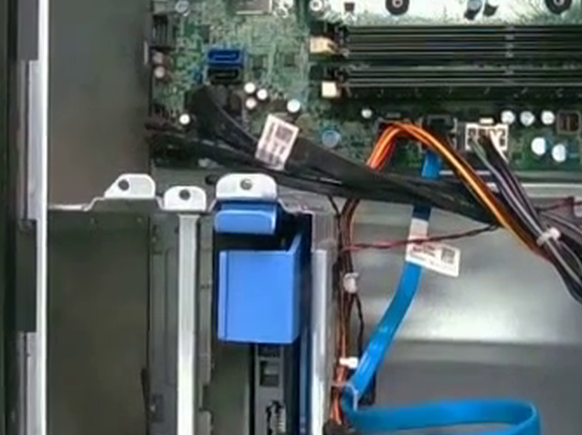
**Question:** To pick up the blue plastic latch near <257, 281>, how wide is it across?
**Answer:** 0.023 m

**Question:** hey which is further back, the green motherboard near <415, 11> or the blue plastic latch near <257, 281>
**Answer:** the green motherboard

